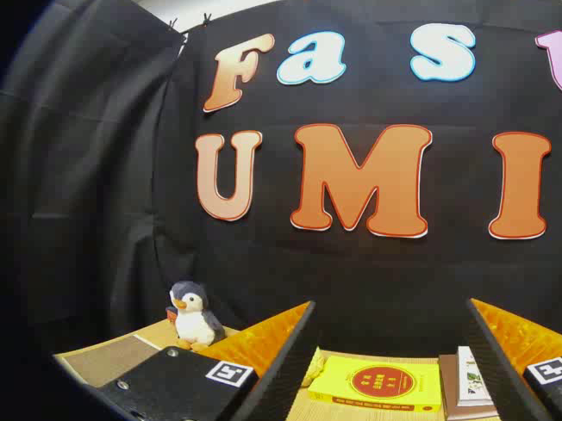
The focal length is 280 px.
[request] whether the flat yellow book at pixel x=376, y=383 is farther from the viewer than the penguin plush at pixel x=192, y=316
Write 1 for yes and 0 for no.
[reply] 0
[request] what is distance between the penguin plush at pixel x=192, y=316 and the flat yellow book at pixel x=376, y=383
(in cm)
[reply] I'd say 46.5 cm.
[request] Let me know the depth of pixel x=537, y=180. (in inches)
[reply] Roughly 18.2 in.
